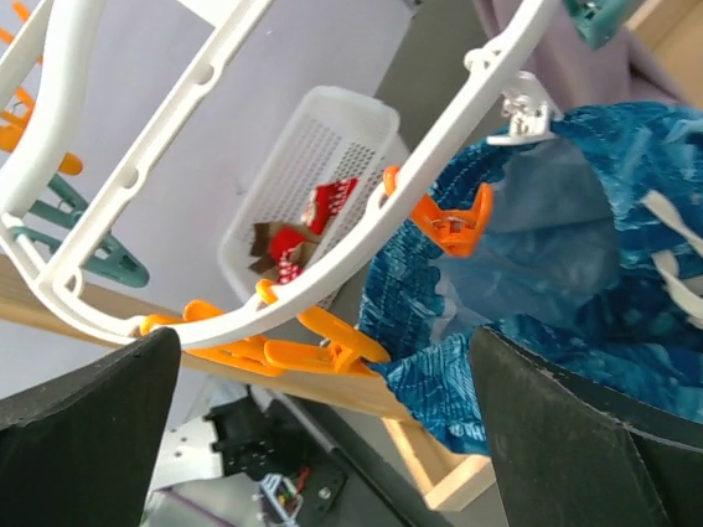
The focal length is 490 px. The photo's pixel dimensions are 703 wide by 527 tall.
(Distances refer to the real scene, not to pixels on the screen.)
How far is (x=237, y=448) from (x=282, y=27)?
2.157 feet

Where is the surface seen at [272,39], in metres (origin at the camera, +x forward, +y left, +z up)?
(0.804, 0.132, 0.373)

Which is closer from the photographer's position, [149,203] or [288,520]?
[288,520]

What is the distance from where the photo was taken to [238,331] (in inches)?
7.12

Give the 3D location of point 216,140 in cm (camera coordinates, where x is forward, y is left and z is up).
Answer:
(80.9, 22.7, 20.6)

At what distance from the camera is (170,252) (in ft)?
2.72

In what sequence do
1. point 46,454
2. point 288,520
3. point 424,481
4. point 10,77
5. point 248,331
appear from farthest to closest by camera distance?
point 288,520
point 424,481
point 10,77
point 248,331
point 46,454

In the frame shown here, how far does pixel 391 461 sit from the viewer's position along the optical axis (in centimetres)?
59.5

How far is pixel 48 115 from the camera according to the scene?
25.2 centimetres

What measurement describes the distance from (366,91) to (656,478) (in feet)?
3.11

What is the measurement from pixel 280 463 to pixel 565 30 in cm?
57.3

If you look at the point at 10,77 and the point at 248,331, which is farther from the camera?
the point at 10,77

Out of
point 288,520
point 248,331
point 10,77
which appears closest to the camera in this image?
point 248,331

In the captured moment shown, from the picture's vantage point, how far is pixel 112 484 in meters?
0.10

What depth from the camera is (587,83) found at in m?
0.41

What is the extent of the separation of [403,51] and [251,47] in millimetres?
263

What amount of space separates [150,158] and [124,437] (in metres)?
0.16

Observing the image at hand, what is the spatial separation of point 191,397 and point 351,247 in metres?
0.87

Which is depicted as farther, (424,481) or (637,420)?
(424,481)

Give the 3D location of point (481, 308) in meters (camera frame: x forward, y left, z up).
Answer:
(0.261, -0.069, -0.024)

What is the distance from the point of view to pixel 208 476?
1.914 feet

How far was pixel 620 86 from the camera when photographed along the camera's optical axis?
41.2cm

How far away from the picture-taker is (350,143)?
2.811 ft
